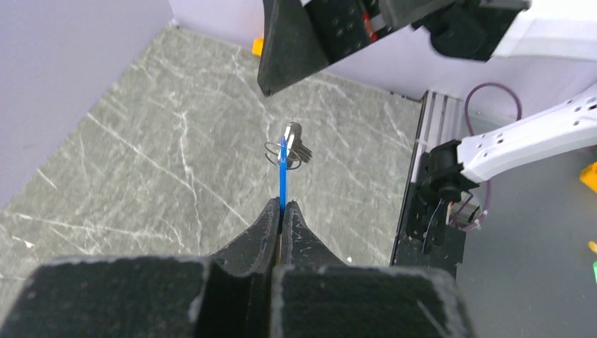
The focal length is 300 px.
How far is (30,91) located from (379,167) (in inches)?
26.66

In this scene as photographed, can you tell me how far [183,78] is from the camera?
728 mm

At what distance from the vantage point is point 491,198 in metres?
0.631

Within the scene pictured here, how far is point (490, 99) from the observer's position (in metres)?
0.721

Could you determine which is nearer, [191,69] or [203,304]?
[203,304]

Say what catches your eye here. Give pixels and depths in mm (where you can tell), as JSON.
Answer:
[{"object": "tabletop", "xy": [155, 162], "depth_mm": 619}, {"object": "silvery key", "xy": [294, 134]}, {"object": "blue-headed key", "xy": [284, 177]}, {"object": "keyring", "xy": [270, 151]}]

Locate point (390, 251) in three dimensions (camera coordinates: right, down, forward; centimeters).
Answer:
(17.4, 15.0, 56.9)

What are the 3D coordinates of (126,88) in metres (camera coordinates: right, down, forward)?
(-0.400, -0.192, 0.703)

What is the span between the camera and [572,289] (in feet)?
1.821

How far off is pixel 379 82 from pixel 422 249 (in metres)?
0.437

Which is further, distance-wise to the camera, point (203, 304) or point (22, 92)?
point (22, 92)

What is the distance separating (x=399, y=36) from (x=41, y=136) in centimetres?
76.5

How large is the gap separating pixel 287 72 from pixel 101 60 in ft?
2.121

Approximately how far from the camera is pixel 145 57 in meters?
0.750

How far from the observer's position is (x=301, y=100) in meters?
0.723

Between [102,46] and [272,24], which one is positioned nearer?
[272,24]

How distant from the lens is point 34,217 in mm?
549

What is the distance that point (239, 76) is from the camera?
74.4cm
